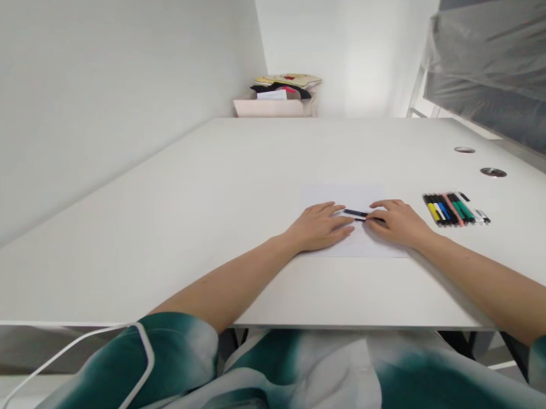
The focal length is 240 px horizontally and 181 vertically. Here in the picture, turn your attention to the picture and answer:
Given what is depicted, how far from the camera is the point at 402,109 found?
7.723ft

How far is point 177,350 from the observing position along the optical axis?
0.258 m

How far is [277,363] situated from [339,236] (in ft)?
0.832

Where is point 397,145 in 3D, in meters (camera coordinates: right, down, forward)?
(0.465, -0.294, 0.813)

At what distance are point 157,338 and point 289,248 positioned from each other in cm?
20.2

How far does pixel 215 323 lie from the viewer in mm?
300

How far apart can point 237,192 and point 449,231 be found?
508mm

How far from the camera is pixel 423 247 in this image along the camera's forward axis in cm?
33.6

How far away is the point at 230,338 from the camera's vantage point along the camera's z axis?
514 mm

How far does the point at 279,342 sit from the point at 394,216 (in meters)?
0.316

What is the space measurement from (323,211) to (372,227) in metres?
0.101

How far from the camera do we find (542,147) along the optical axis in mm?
648

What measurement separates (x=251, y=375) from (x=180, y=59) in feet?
5.330

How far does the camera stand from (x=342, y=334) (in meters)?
0.346

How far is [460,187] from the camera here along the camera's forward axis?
52.2 cm

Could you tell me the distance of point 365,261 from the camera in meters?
0.405

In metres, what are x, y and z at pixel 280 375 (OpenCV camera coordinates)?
(0.012, 0.288, 0.304)

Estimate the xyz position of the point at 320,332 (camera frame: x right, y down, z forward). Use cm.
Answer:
(7.4, 26.2, 35.6)
